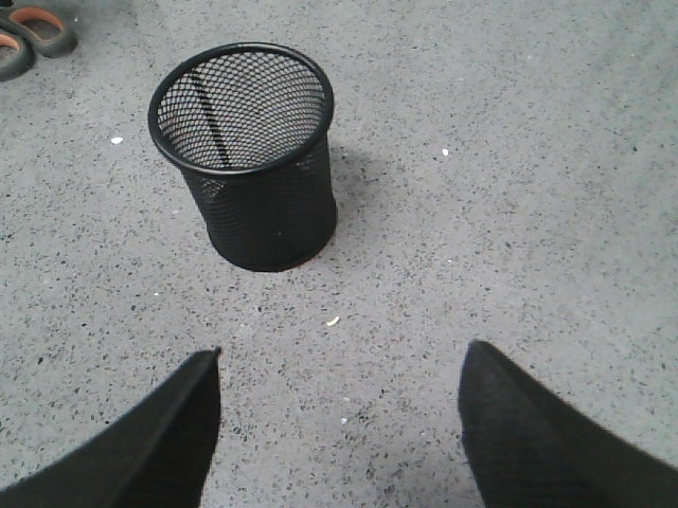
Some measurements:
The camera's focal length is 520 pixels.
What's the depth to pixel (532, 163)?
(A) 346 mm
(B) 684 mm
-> A
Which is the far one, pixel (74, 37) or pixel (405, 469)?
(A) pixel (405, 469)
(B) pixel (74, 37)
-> B
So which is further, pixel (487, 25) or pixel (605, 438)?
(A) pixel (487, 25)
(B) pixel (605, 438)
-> A
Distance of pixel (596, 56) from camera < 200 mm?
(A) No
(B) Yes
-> A
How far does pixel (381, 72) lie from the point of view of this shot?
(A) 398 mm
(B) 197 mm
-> A
